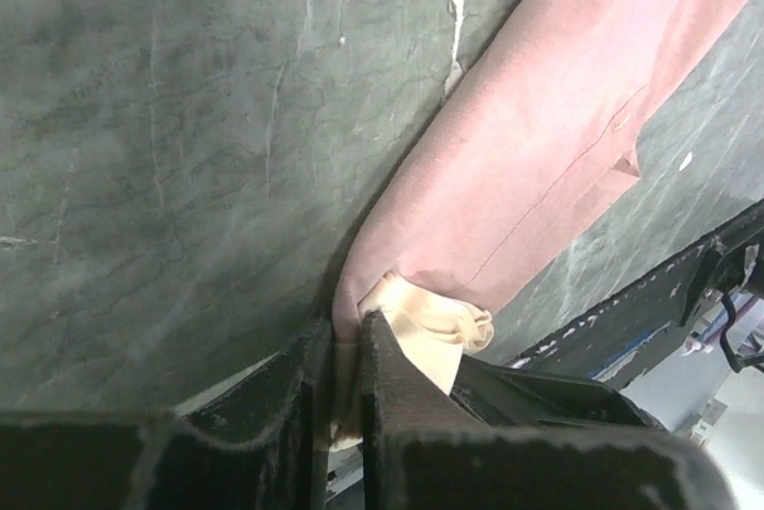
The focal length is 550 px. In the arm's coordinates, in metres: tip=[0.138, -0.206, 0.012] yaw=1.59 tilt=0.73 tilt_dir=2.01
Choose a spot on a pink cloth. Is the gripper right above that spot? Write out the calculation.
Pink cloth: at (520, 166)
Spot straight below the gripper: (336, 307)
Gap right in the picture: about 0.064 m
Gap up in the picture: about 0.027 m
Picture right, in the arm's axes = (cos(yaw), sin(yaw)) = (cos(1.59), sin(1.59)) = (-0.019, 1.000)
Picture up, in the arm's axes = (-sin(yaw), cos(yaw)) = (-1.000, -0.019)
Move = gap right * picture right + gap up * picture up = 0.064 * (-0.019, 1.000) + 0.027 * (-1.000, -0.019) = (-0.028, 0.063) m
Target = tip + move = (0.138, -0.206) + (-0.028, 0.063) = (0.110, -0.143) m
Distance to move = sqrt((-0.028)^2 + 0.063^2) = 0.069 m
Lined up (within 0.02 m)? 0.069 >= 0.02, so no
